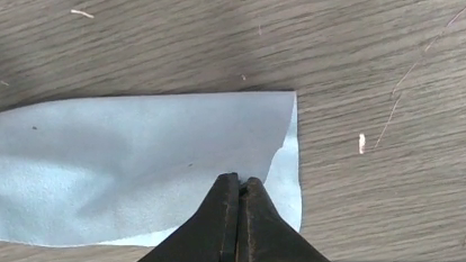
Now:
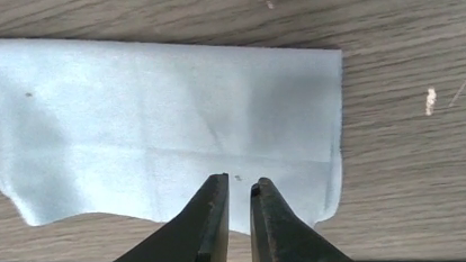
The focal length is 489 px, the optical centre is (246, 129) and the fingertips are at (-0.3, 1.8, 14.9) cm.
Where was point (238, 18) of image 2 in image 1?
[220, 87]
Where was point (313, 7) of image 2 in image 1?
[275, 78]
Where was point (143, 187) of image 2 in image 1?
[128, 210]
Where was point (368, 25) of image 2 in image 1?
[314, 90]
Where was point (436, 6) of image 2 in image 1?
[359, 76]
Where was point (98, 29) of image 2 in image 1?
[114, 97]
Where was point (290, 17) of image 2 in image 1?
[260, 85]
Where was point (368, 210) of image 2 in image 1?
[323, 231]
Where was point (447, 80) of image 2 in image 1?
[372, 127]
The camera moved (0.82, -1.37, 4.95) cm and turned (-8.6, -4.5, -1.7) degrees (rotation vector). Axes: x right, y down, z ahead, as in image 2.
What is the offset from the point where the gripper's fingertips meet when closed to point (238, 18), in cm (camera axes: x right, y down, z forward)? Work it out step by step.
Match in image 1: (220, 87)
Lens distortion: small
Without the rotation = (220, 87) rotated by (8.6, 4.5, 1.7) degrees = (261, 11)
Disparity in x = 261 - 238 = 23 px
Pixels from centre = 261 - 246 = 15 px
Depth = (focal length * move right - pixels from centre * move ahead) / disparity = (489 * 0.82 - 15 * 4.95) / 23 = (400.98 - 74.25) / 23 = 326.73 / 23 = 14.2 cm
Right of the camera = (x - centre x) * depth / focal length = (238 - 246) * 14.2 / 489 = -0.2 cm
Down from the camera = (y - centre y) * depth / focal length = (18 - 129) * 14.2 / 489 = -3.2 cm
From the fingertips = (right, down, depth) - fingertips = (-0.2, -3.2, 14.2) - (-0.3, 1.8, 14.9) = (0.1, -5.0, -0.7) cm
Between the fingers? no
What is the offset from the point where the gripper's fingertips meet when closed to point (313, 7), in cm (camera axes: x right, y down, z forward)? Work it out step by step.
Match in image 1: (275, 78)
Lens distortion: small
Without the rotation = (275, 78) rotated by (8.6, 4.5, 1.7) degrees = (318, 3)
Disparity in x = 318 - 313 = 5 px, too small to triangulate
Estimated depth ~ 13.7 cm
Right of the camera = (x - centre x) * depth / focal length = (313 - 246) * 13.7 / 489 = 1.9 cm
Down from the camera = (y - centre y) * depth / focal length = (7 - 129) * 13.7 / 489 = -3.4 cm
From the fingertips = (right, down, depth) - fingertips = (1.9, -3.4, 13.7) - (-0.3, 1.8, 14.9) = (2.2, -5.2, -1.2) cm
Between the fingers? no
